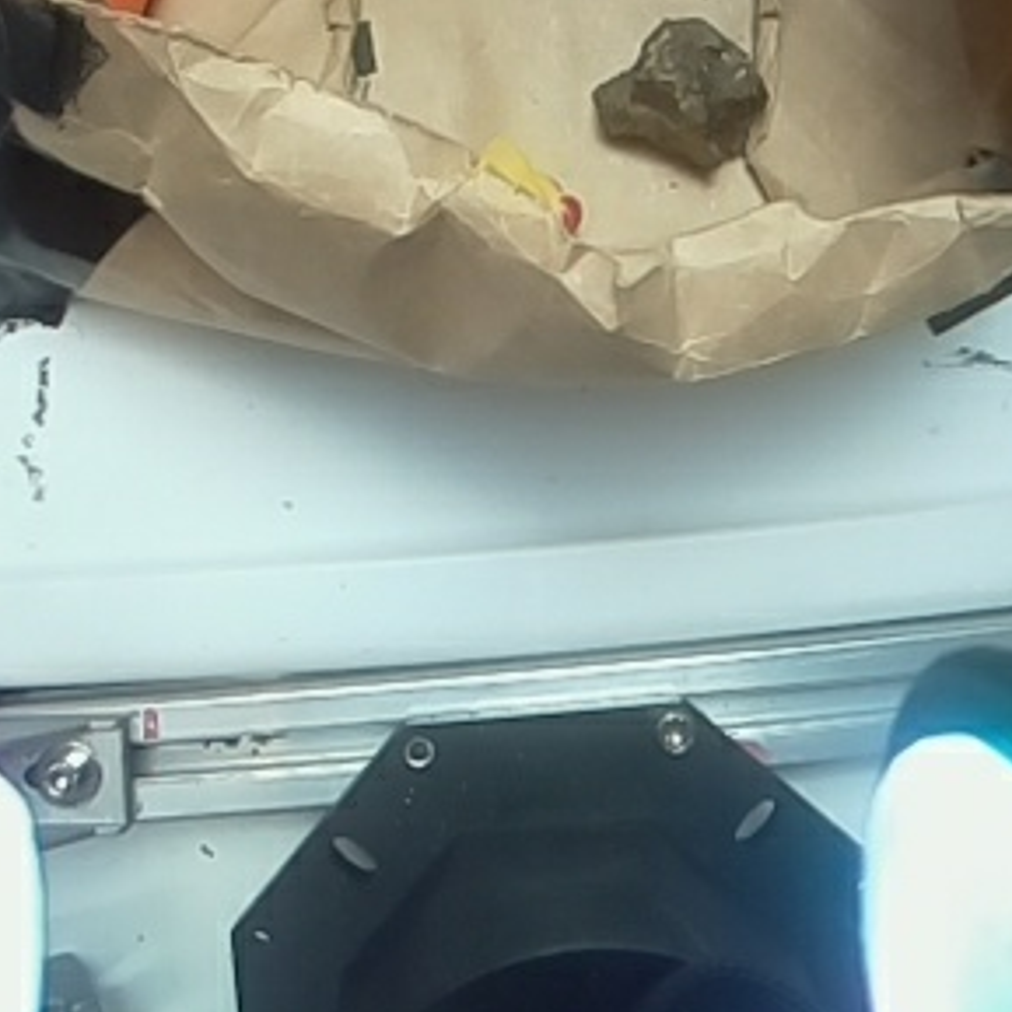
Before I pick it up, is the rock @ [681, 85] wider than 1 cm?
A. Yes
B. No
A.
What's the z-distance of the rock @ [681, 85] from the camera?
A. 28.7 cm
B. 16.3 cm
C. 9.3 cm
A.
